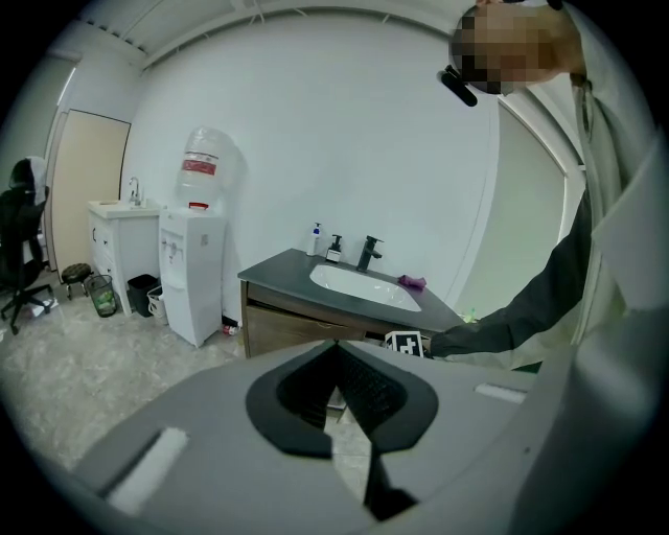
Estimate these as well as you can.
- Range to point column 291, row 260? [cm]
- approx. 67.1 cm
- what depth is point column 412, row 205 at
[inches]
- approx. 30.0 in
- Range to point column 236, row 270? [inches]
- approx. 36.2 in
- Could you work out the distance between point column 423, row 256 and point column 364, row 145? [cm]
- approx. 68.6 cm
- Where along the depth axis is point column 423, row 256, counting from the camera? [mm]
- approx. 827 mm
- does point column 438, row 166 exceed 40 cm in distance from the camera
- yes
